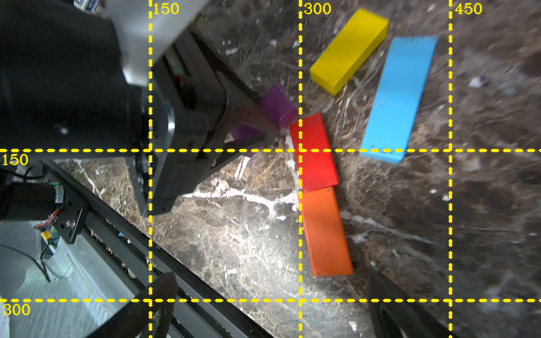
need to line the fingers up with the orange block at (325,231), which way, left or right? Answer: Right
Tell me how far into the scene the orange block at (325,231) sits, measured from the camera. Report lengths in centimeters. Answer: Roughly 14.7 cm
